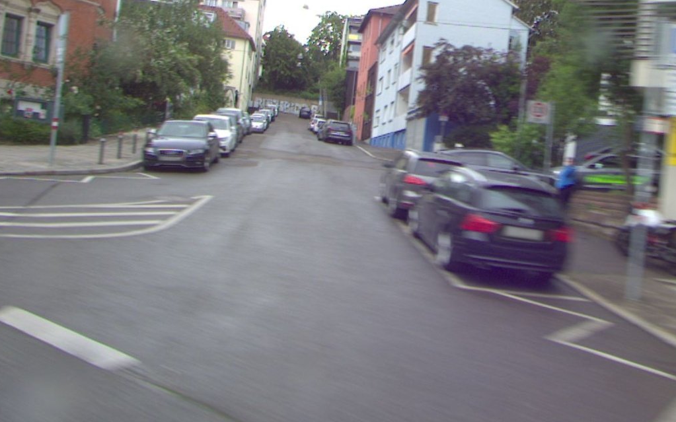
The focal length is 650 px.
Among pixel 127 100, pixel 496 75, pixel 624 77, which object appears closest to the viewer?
pixel 624 77

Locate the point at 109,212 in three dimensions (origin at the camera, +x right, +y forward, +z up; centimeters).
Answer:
(-355, 1109, 0)

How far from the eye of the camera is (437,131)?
34652mm

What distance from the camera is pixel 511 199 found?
29.9 feet

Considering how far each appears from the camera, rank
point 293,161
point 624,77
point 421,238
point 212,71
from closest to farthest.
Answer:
point 421,238, point 624,77, point 293,161, point 212,71

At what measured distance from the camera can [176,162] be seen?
19600 mm

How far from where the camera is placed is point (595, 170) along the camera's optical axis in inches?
770

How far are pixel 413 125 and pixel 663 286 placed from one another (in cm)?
2969

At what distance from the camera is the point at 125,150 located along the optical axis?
23267mm

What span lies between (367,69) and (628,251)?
56.9 metres

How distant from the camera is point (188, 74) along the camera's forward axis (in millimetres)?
32255

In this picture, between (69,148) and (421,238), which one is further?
(69,148)

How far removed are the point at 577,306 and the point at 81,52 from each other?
2273cm

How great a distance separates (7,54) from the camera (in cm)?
2807

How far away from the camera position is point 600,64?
581 inches

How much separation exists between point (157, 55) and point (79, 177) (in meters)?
16.2

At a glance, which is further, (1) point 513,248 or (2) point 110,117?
(2) point 110,117

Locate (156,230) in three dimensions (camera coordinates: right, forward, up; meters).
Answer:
(-2.49, 9.71, -0.24)

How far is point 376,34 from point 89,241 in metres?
60.4

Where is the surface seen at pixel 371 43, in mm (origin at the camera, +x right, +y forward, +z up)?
(3490, 65879, 16409)

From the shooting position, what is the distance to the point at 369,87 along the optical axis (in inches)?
2407

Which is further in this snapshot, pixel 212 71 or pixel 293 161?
pixel 212 71

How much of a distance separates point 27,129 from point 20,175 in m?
8.31
